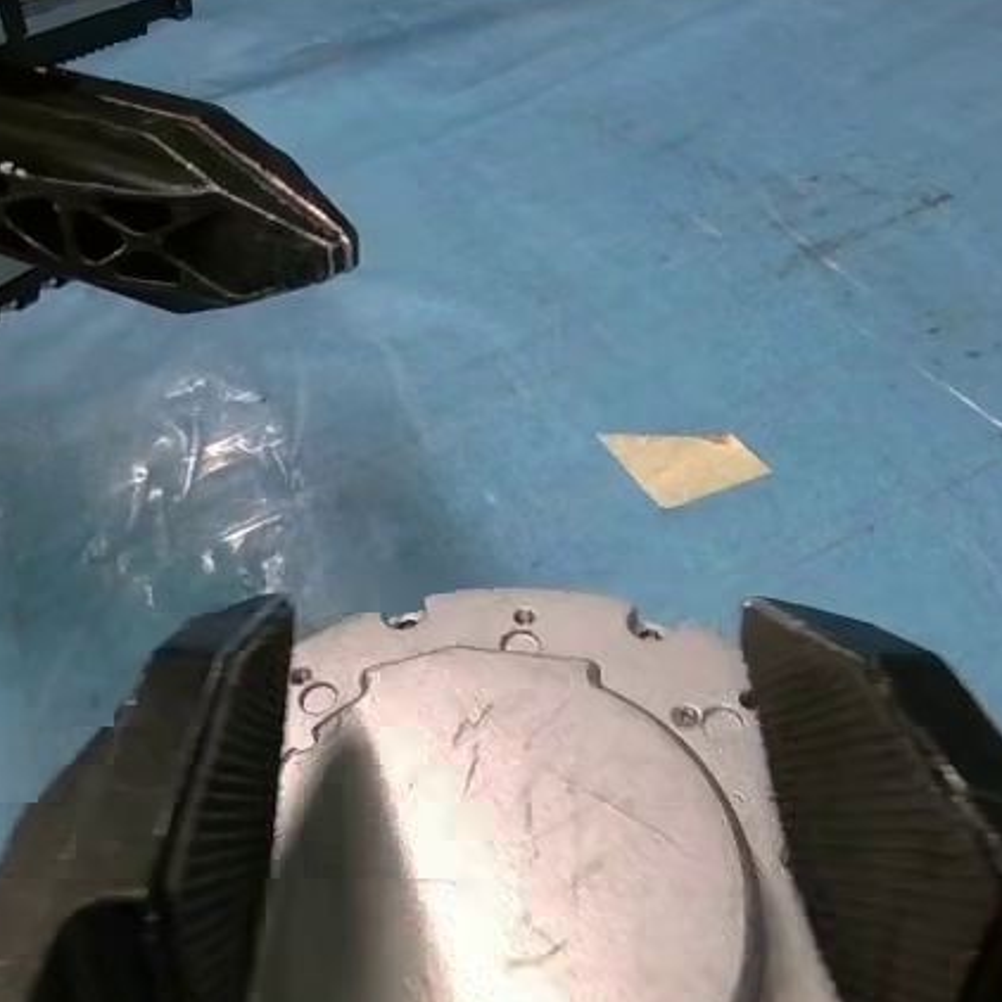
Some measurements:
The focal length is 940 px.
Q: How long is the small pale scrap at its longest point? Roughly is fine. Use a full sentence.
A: End to end, the small pale scrap spans about 29 mm.
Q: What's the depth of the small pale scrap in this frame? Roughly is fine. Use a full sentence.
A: The range from the camera to the small pale scrap is 201 mm.
